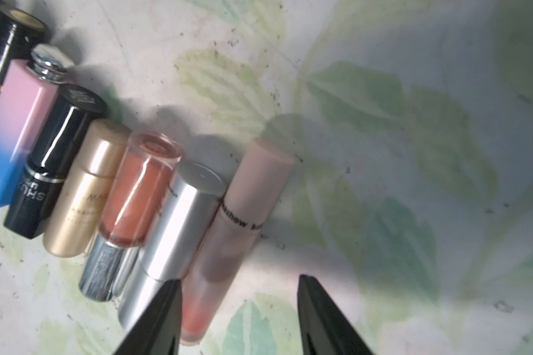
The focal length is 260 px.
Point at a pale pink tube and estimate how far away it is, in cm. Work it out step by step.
Pixel: (244, 217)
Edges: (207, 230), (250, 251)
Apparent size = √((250 − 207)² + (251 − 230)²) = 48 px
True size ≈ 1.9 cm
Depth = focal length × true size ÷ apparent size = 260 × 1.9 ÷ 48 = 10.3 cm
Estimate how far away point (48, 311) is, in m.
0.157
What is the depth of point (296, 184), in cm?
11.0
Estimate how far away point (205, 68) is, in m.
0.111
